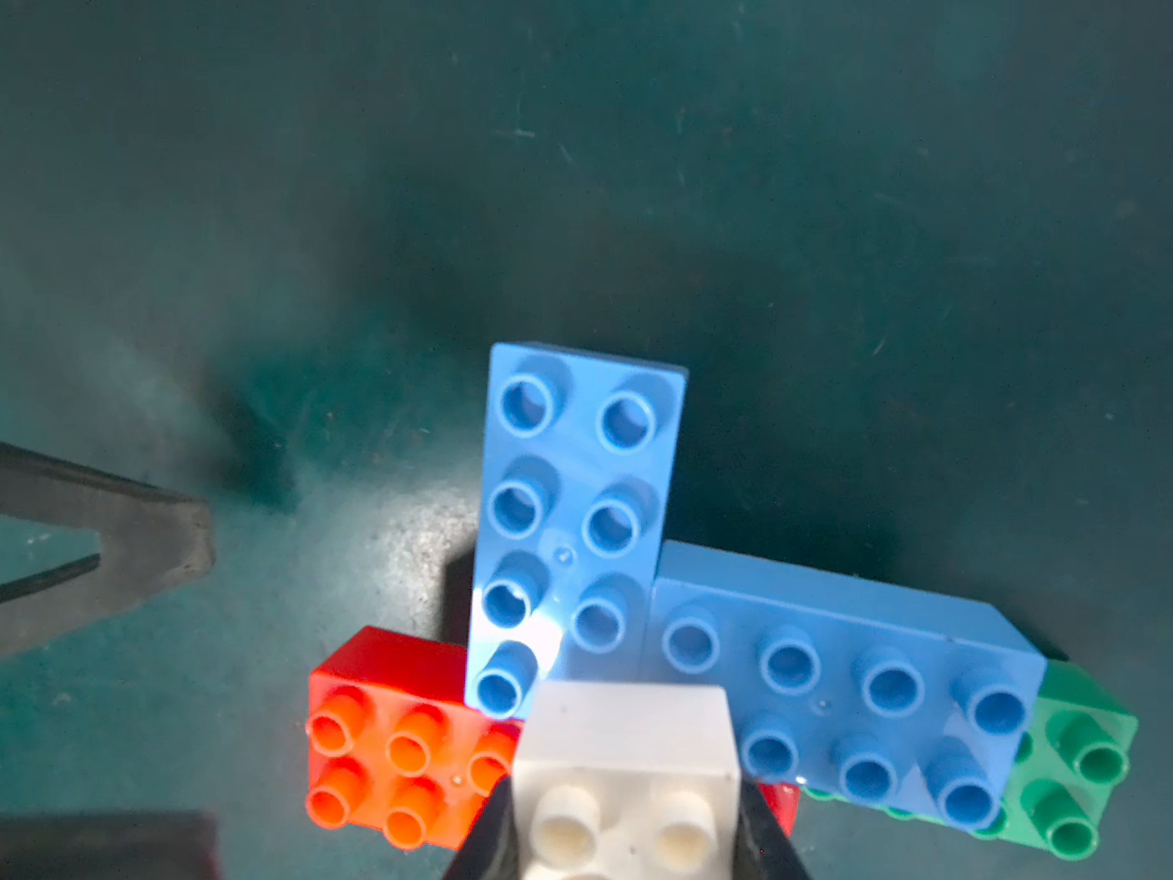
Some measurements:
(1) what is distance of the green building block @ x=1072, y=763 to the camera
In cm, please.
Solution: Around 10.5cm.
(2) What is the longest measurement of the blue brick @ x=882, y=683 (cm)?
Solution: Around 6.6cm, longest side.
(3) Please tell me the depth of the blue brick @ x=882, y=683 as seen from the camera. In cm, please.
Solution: 9.9cm.
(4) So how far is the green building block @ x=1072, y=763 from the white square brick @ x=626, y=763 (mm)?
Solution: Roughly 90mm in a straight line.
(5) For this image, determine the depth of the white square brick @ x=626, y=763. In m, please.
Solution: It's roughly 0.078m from the lens.
